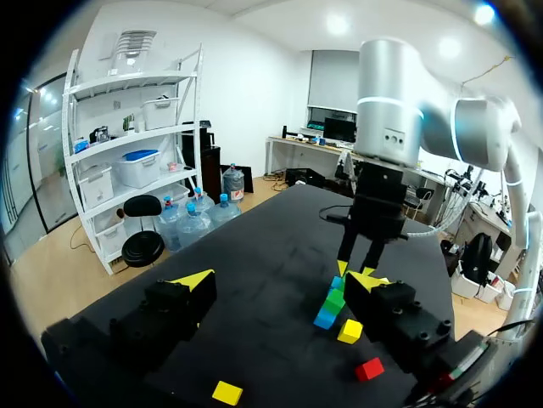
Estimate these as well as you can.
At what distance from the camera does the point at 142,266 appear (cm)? 73.6 centimeters
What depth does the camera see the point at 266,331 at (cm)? 23.9 centimeters
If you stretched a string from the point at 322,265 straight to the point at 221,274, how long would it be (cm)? 22.4 centimeters
